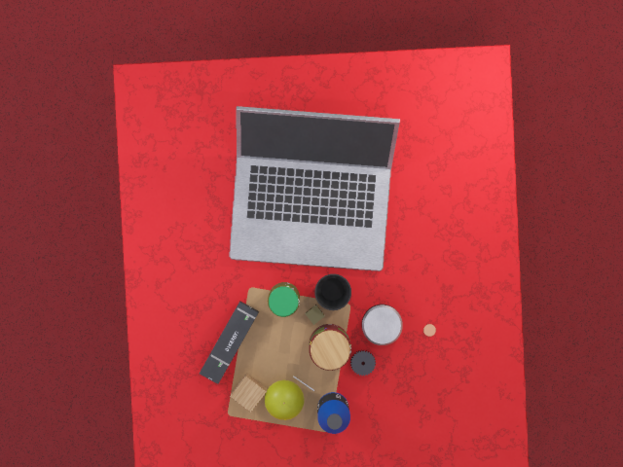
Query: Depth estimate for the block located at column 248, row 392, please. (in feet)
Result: 10.3 ft
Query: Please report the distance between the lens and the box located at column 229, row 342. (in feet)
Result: 10.3 ft
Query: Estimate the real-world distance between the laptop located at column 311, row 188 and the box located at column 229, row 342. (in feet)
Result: 1.2 ft
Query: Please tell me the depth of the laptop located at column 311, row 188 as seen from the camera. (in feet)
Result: 10.4 ft
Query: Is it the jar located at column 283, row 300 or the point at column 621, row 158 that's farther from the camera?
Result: The point at column 621, row 158
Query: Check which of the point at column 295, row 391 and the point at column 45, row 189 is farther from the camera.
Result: The point at column 45, row 189
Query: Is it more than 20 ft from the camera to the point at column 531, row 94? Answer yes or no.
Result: No
